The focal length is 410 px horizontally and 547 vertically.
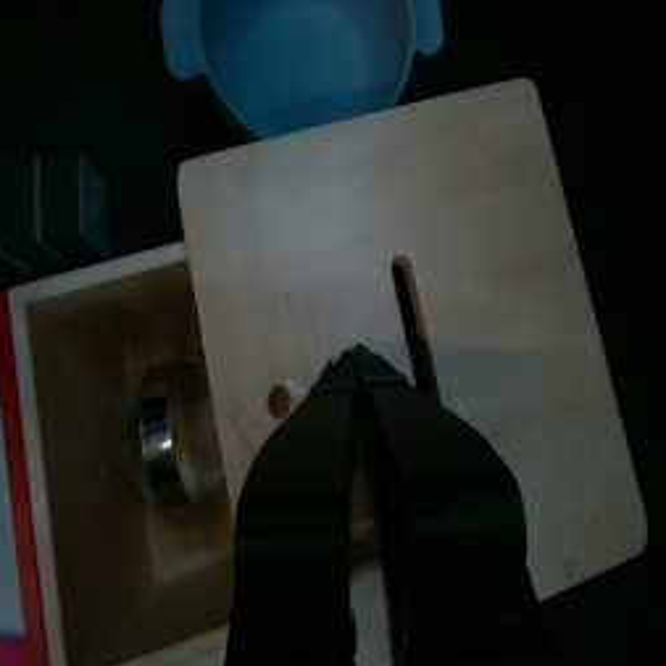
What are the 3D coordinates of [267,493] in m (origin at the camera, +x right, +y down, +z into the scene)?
(-0.012, 0.022, 0.074)

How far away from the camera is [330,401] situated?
0.359 ft

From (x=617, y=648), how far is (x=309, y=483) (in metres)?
0.29

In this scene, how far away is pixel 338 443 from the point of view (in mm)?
89

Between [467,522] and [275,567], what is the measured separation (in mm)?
33

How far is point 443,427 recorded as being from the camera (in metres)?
0.09

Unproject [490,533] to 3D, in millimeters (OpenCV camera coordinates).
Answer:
(27, 26, 70)

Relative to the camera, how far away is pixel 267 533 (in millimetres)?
70

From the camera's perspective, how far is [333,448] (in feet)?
0.29

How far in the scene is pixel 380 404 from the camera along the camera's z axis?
0.344 feet

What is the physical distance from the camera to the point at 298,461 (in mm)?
83

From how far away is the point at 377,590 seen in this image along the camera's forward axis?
0.12 m

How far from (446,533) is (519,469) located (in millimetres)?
86

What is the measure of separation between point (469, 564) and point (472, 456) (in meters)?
0.02
